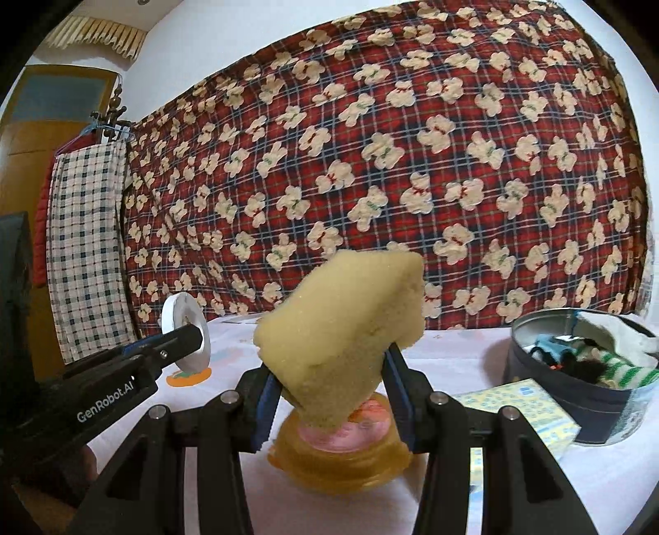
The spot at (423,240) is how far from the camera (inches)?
about 17.2 in
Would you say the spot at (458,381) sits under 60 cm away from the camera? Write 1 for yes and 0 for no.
1
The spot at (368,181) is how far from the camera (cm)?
about 44.3 cm
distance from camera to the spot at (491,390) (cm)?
about 18.2 cm
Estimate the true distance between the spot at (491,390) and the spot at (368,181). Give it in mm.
about 397 mm
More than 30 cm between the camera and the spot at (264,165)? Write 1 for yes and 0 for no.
1
